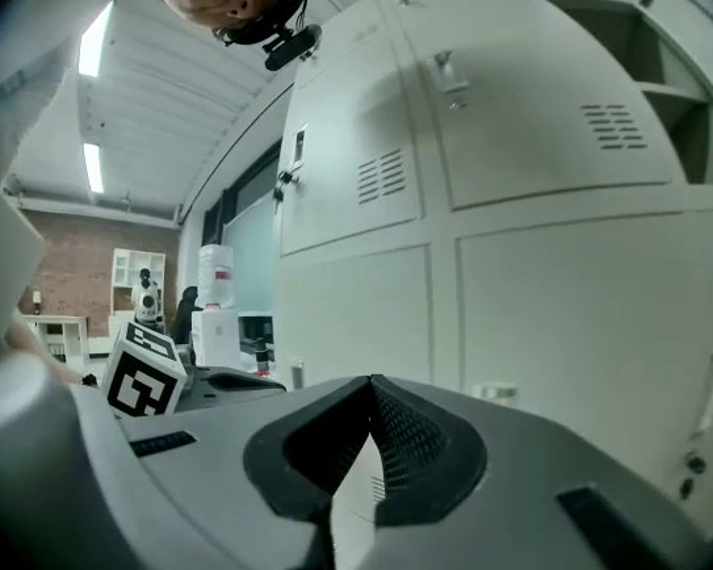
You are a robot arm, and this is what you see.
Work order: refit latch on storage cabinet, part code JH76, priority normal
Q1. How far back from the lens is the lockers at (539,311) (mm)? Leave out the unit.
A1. 145

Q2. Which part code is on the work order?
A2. JH76

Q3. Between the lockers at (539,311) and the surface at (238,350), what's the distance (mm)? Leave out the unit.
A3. 1578

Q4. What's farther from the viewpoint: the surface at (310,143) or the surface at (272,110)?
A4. surface at (272,110)

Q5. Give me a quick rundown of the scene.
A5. It's an indoor workspace seen through a wide-angle lens, with pale cabinets with vents filling the right side and a dark-tipped gripper at the bottom. On the left there's a box with black-and-white square markers, and behind it a water dispenser and a white robot-like figure. Further back are white shelving and a brick wall, with bright strip lights on the ceiling.

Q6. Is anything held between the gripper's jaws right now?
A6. No, the jaws don't appear to be holding anything.

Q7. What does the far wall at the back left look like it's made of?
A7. Reddish-brown brick

